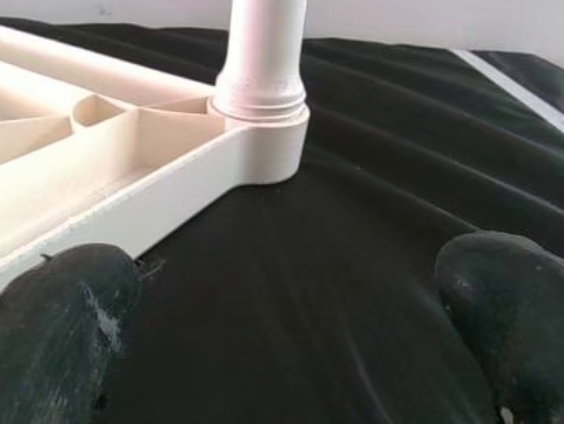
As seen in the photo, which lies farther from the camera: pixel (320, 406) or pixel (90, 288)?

Pixel (320, 406).

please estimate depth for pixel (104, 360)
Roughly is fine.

8 centimetres.

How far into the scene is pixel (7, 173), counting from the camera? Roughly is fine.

22 centimetres.

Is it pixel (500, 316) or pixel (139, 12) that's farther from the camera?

Pixel (139, 12).

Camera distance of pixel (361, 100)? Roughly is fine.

47 centimetres.

